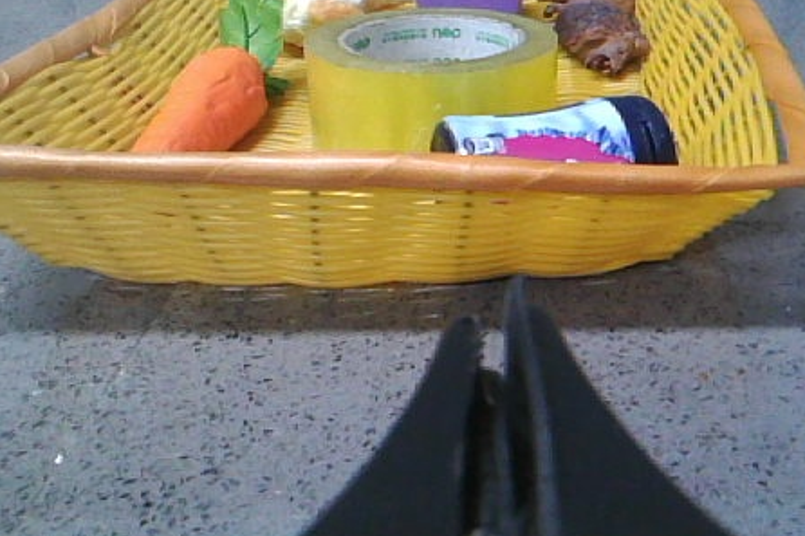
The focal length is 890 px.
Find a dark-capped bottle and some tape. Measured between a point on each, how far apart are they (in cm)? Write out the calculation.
Dark-capped bottle: at (562, 134), depth ≈ 30.0 cm
Tape: at (430, 69), depth ≈ 34.4 cm
Offset in the image plane ≈ 5.4 cm
Depth offset = 34.4 − 30.0 = 4.4 cm
Total distance = √(offset in the image plane² + depth offset²) = √(5.4² + 4.4²) = 7.0 cm
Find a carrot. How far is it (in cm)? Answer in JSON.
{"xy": [208, 98], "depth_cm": 38.2}
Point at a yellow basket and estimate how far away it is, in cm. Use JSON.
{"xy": [365, 212], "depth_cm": 26.4}
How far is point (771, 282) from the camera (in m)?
0.307
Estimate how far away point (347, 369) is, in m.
0.270
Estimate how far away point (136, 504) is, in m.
0.223
